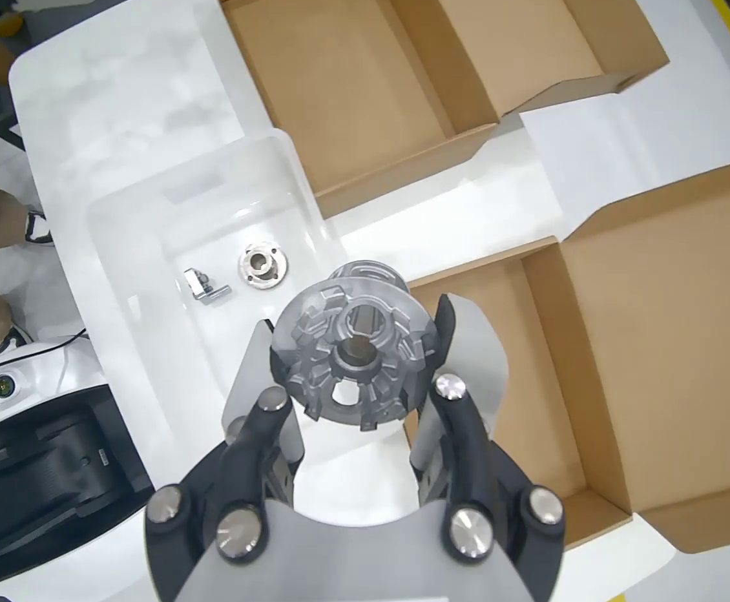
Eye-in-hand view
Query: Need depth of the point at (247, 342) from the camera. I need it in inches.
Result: 14.5 inches
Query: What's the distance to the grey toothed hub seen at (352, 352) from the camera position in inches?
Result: 4.3 inches
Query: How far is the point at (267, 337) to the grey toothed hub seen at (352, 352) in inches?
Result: 1.2 inches
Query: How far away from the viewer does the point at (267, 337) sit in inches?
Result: 4.2 inches
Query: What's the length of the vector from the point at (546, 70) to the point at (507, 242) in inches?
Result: 8.6 inches
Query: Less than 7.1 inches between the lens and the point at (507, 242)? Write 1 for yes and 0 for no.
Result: 0
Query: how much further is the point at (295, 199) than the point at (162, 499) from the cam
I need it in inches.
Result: 12.1 inches
